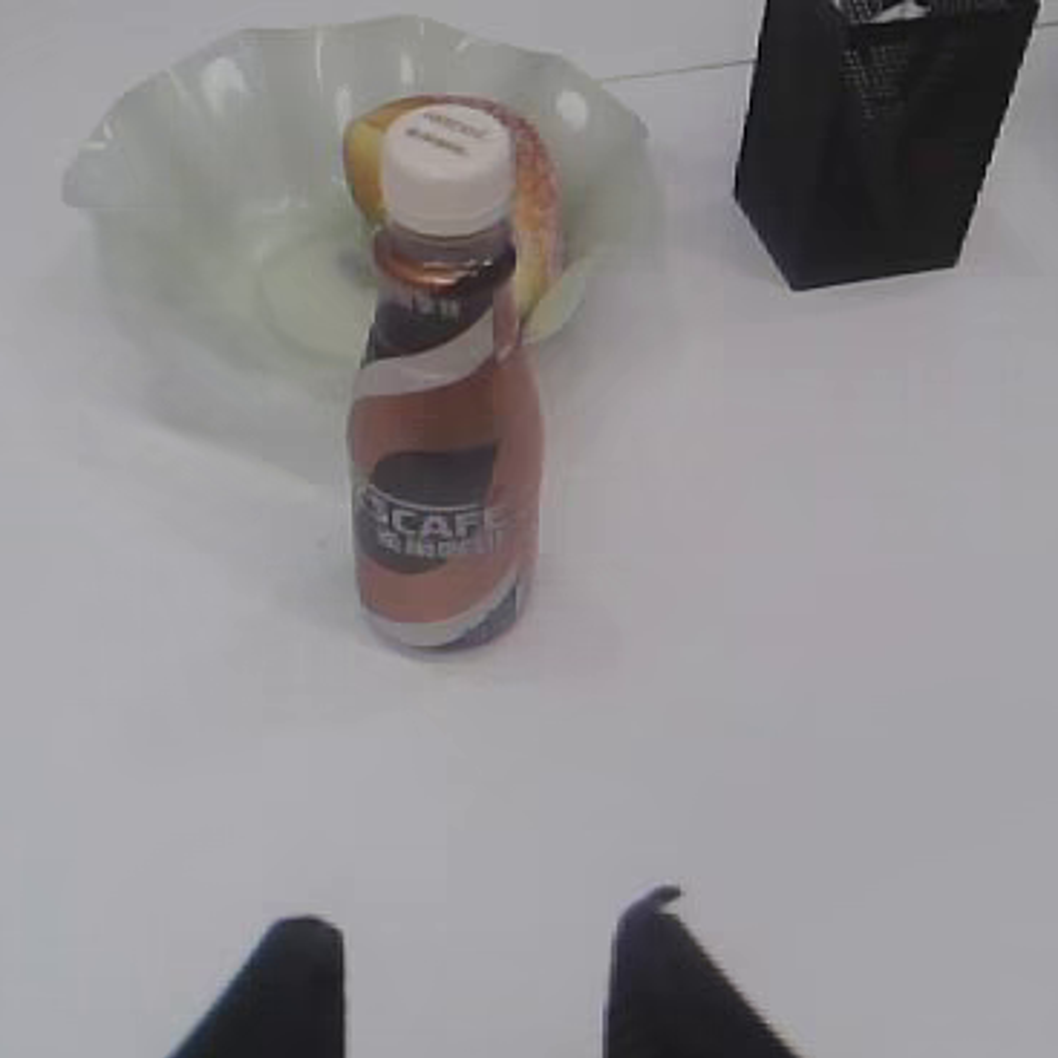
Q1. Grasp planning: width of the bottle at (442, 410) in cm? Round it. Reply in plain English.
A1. A grasp on the bottle at (442, 410) requires a jaw opening of about 5 centimeters.

